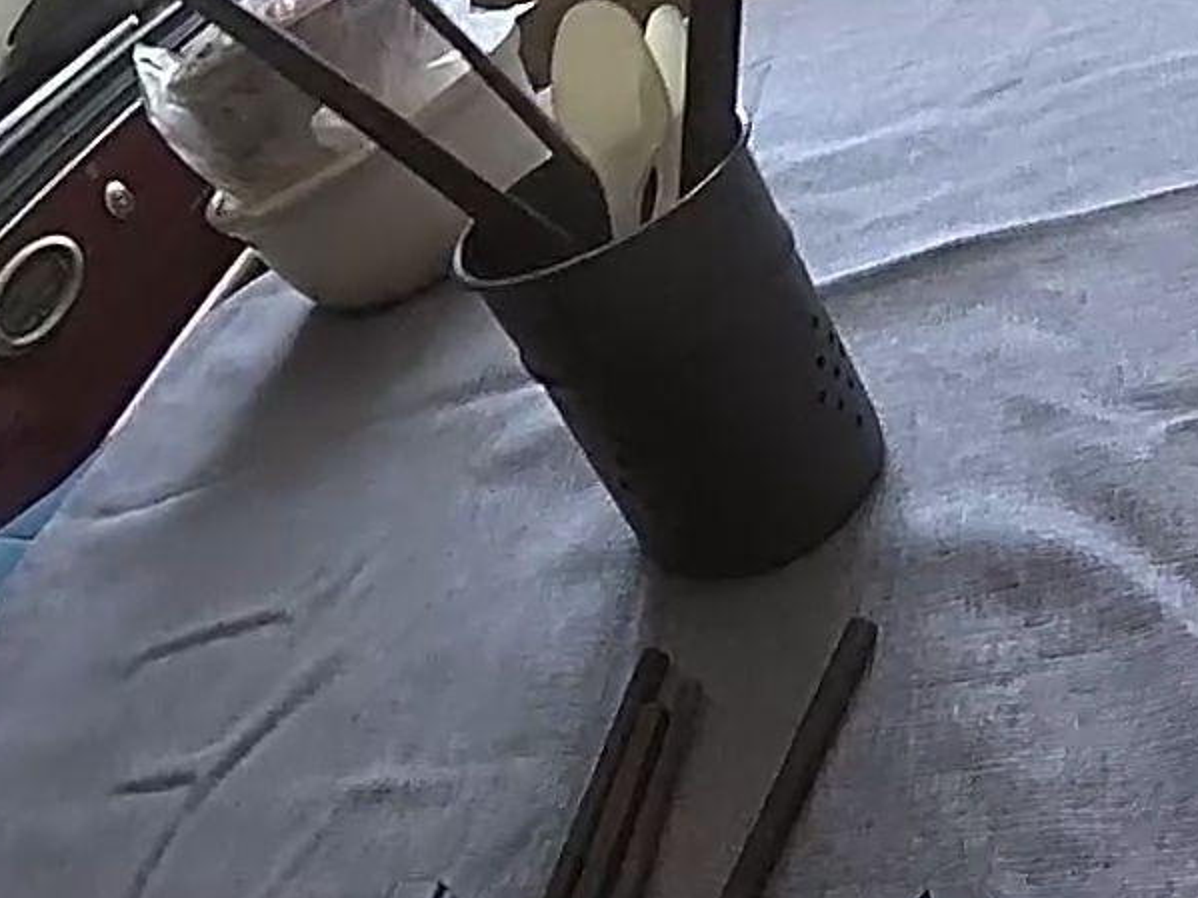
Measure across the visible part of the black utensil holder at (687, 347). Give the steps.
Physical size ≈ 6.9 cm
Edge pixels: (568, 426), (820, 300)
Size in the image = √((820 - 568)² + (426 - 300)²) = 282 px
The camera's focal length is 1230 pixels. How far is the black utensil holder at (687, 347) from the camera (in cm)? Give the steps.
Distance from the camera = focal length · physical size / size in the image = 1230 · 6.9 / 282 = 30.1 cm
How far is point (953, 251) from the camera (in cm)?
38.8
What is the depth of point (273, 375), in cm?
59.3
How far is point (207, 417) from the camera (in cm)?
60.1
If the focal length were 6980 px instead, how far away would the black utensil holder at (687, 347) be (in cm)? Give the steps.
Distance from the camera = focal length · physical size / size in the image = 6980 · 6.9 / 282 = 170.8 cm
